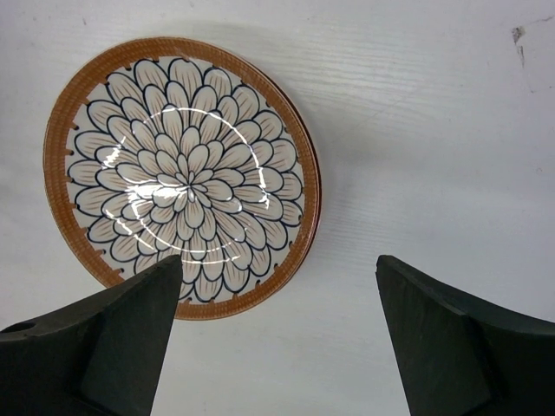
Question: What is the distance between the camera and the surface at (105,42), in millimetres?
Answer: about 265 mm

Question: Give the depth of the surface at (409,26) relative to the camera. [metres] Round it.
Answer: about 0.23 m

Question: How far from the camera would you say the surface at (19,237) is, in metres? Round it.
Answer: about 0.33 m

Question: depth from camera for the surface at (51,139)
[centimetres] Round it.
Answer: about 25 cm

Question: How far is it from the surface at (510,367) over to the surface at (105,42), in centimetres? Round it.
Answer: about 32 cm

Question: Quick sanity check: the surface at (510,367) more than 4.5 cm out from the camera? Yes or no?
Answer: yes

